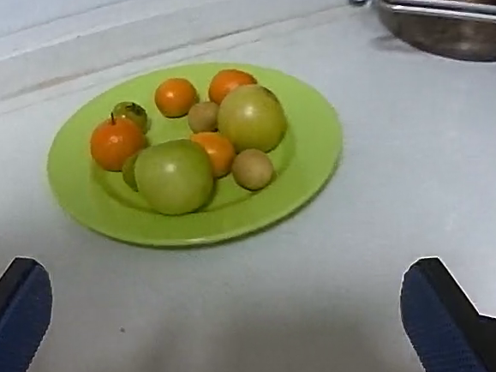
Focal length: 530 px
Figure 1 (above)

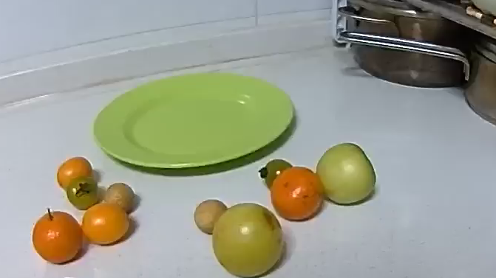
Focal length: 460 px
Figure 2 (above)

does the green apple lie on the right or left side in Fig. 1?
left
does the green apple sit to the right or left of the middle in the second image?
right
